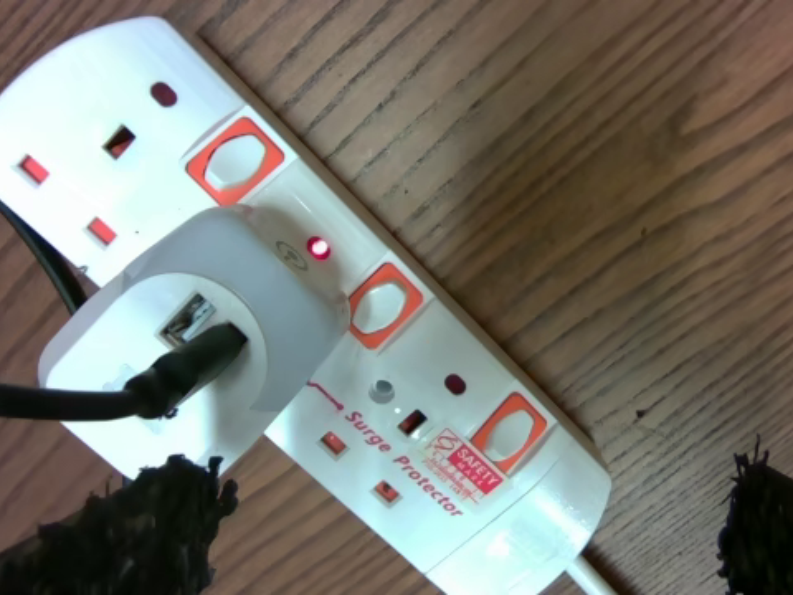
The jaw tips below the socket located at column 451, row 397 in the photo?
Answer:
yes
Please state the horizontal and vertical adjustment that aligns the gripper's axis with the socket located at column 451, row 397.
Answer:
left 0.3 in; down 0.9 in
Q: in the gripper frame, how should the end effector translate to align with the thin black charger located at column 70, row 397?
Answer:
left 2.4 in; up 0.9 in
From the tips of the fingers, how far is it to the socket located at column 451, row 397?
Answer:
2.5 in
